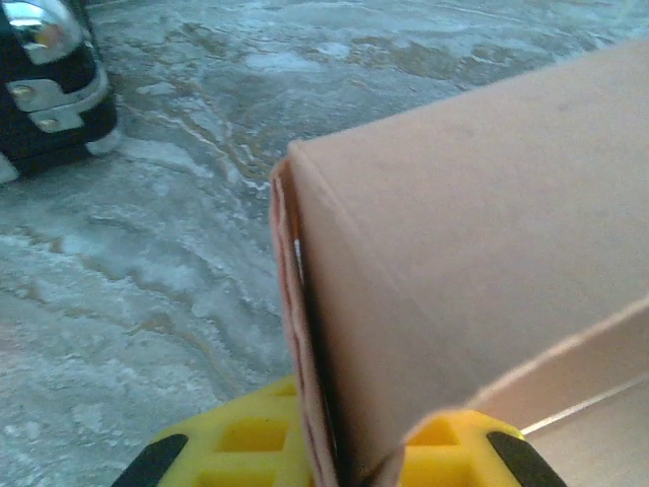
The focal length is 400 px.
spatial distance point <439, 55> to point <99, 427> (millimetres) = 233
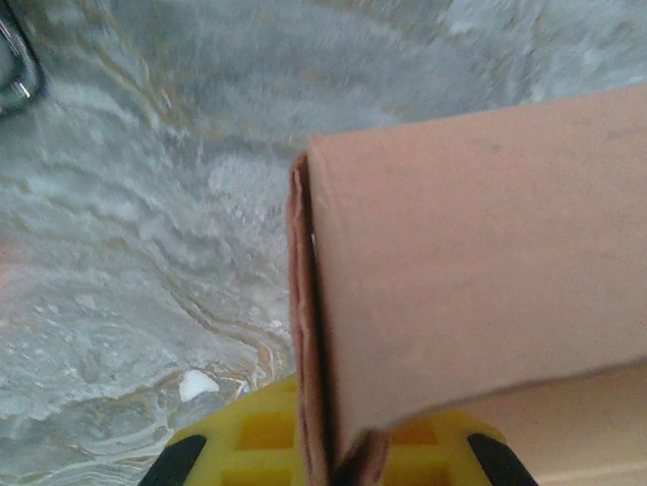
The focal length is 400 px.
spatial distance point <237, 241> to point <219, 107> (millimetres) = 75
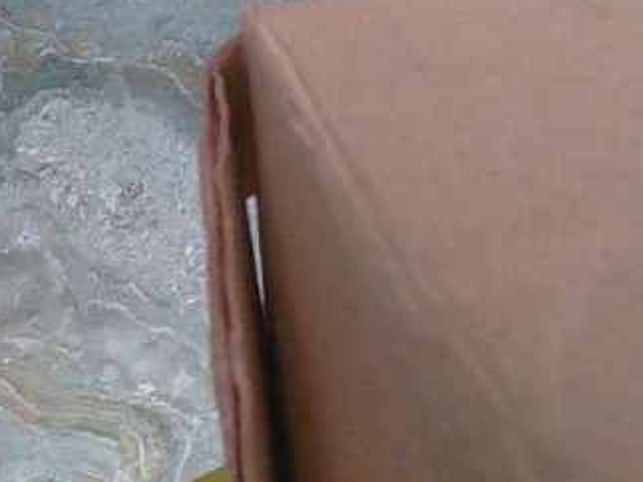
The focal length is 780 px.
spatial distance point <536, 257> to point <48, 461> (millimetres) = 218
